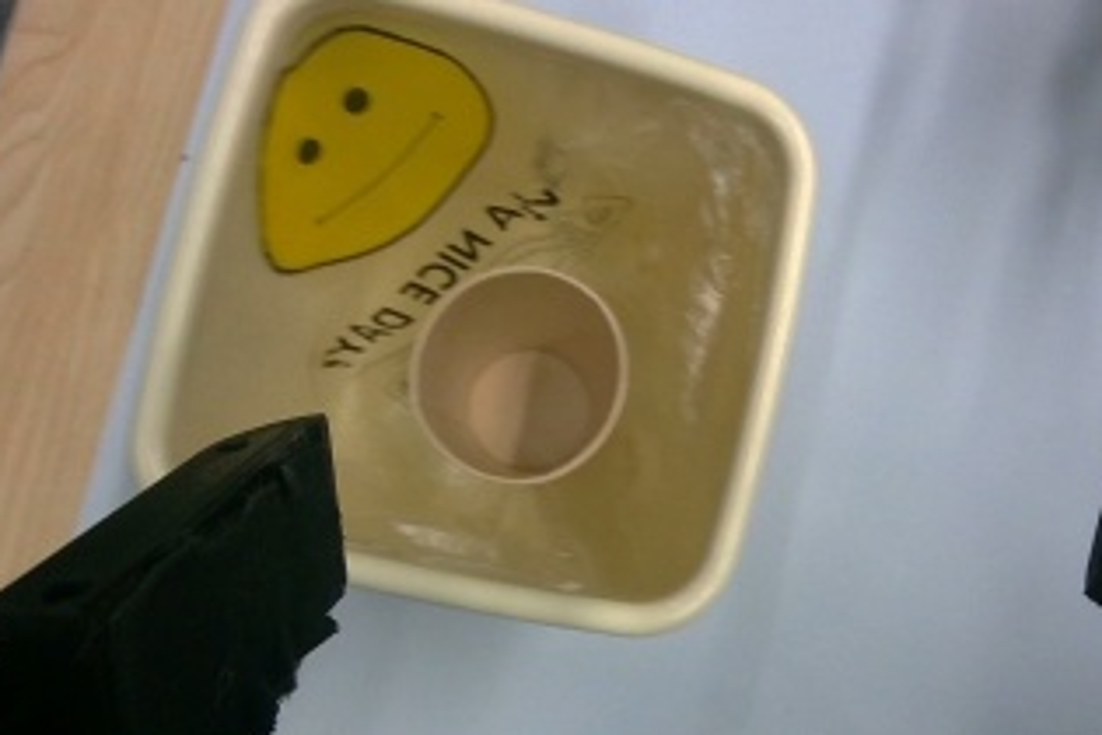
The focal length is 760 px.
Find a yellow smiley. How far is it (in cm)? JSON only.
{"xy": [369, 141], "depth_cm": 23.5}
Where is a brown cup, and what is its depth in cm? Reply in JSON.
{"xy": [519, 376], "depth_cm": 32.8}
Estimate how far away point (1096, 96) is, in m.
0.38
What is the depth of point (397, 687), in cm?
32.9
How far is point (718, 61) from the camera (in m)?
0.36
